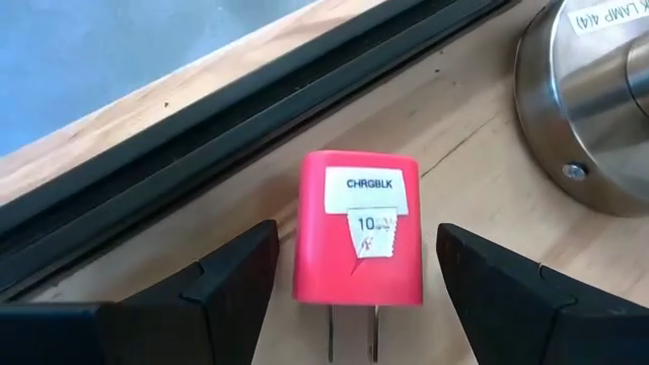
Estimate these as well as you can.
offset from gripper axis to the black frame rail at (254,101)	left 3.2 centimetres, up 4.5 centimetres
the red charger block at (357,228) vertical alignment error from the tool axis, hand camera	up 1.7 centimetres
